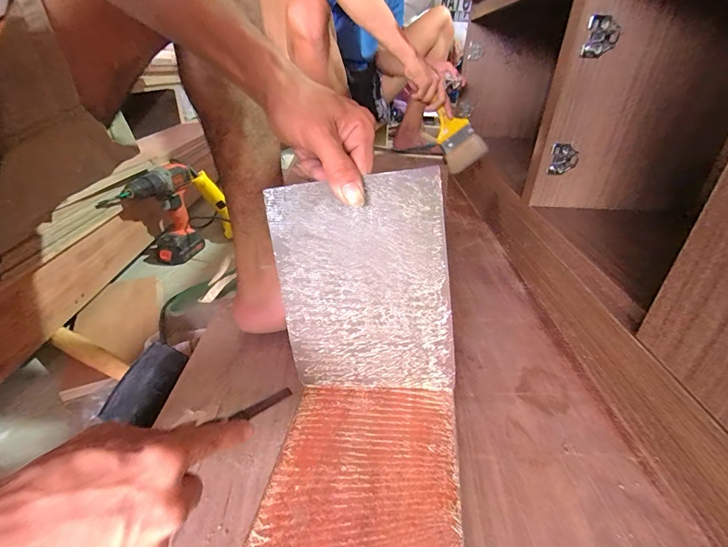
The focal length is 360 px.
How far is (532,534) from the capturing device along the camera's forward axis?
0.288m

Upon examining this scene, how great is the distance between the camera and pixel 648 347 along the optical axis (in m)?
0.355

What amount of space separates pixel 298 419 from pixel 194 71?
1.237 feet

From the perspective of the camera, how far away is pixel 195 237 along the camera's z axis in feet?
3.248

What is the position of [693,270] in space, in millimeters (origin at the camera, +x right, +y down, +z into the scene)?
(282, -3, 310)

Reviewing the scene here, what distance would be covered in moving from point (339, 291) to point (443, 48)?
130.9 centimetres

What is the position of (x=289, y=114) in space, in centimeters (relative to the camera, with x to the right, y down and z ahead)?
(-6.1, -13.1, 29.8)

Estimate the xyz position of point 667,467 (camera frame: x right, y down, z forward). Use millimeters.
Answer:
(275, 176, 329)

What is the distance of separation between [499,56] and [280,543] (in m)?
1.366

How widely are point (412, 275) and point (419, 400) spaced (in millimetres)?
138

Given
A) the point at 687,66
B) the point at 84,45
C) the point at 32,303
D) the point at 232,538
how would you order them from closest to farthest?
the point at 232,538 < the point at 84,45 < the point at 687,66 < the point at 32,303

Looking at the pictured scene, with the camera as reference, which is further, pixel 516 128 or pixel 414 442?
pixel 516 128

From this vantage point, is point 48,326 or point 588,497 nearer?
point 588,497

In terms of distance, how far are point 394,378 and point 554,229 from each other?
39.0 cm

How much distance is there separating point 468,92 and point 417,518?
1316 millimetres

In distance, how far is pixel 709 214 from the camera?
290 millimetres

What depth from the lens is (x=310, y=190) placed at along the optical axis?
31.4 cm

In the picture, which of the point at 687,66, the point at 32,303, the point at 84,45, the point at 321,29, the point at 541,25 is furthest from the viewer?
the point at 541,25

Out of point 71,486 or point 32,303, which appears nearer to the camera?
point 71,486

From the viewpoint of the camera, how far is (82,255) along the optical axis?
663 mm

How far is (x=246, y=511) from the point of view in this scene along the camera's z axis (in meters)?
0.295

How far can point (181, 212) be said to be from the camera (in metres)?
0.909

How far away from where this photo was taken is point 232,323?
565mm
